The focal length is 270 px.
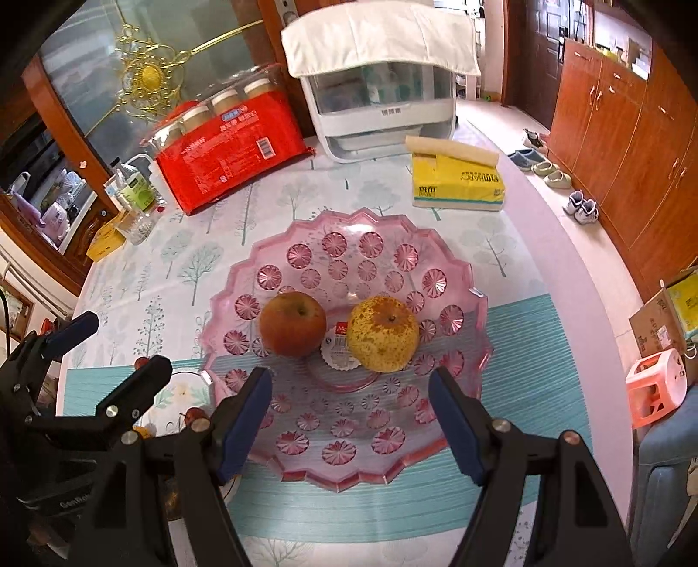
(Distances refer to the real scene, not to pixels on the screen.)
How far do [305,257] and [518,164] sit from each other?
1.89 meters

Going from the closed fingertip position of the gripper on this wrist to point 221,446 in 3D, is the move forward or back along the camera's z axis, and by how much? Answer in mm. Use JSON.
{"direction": "back", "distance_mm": 66}

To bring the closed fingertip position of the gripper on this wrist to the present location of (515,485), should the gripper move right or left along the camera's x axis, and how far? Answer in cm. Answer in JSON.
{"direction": "right", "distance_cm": 4.1}

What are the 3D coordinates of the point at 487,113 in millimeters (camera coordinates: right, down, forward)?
(1347, -1825, 1864)

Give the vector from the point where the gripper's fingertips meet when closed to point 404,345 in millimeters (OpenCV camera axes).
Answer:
(45, 2, 92)

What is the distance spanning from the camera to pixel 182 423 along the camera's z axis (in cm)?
27.1

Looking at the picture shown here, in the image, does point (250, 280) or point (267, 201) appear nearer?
point (250, 280)

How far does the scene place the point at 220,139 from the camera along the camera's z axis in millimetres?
388

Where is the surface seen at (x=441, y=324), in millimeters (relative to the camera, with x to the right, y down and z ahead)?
(87, 23, 242)

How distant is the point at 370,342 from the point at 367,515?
0.576 feet

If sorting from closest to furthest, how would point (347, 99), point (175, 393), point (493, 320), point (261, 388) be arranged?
point (261, 388) < point (493, 320) < point (175, 393) < point (347, 99)

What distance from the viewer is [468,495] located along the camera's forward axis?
18.8 cm

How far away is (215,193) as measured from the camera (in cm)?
44.8

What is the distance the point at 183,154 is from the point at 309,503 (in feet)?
1.90

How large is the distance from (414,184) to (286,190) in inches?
9.21

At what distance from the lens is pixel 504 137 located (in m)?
1.61

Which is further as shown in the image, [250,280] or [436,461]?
[250,280]

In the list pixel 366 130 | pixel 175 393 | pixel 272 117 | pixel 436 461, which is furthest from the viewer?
pixel 272 117

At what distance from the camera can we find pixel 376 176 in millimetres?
415

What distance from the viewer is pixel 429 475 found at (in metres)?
0.21

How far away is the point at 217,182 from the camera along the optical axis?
1.428 feet

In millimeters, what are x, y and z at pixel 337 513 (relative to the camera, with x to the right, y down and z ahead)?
(-12, 211, 202)

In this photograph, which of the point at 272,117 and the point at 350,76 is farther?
the point at 272,117

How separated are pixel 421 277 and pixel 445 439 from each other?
161mm

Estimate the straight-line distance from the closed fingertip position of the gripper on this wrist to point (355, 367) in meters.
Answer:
0.14

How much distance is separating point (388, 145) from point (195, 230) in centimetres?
40.3

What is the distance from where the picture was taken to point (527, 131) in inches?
58.03
